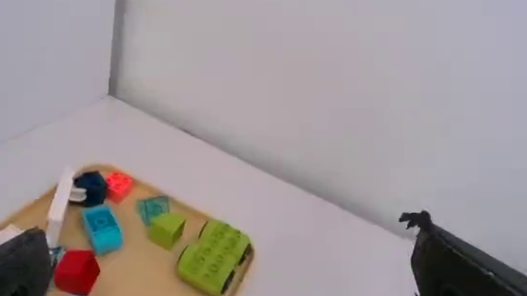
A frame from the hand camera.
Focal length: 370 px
<question>Given the blue block @ x=102, y=228, is the wooden tray @ x=150, y=288 down or up from it in the picture?
(A) up
(B) down</question>
<answer>B</answer>
<question>Does the straight-line distance between the gripper's fingertips and the green block vehicle exceed 20cm?
(A) No
(B) Yes</question>
<answer>B</answer>
<question>Is the gripper located left or right of the blue block @ x=102, y=228 in the camera view?
(A) right
(B) left</question>
<answer>A</answer>
<question>Measured directly from the gripper's fingertips, is the red block @ x=77, y=270 more than 60cm away?
(A) Yes
(B) No</question>
<answer>B</answer>
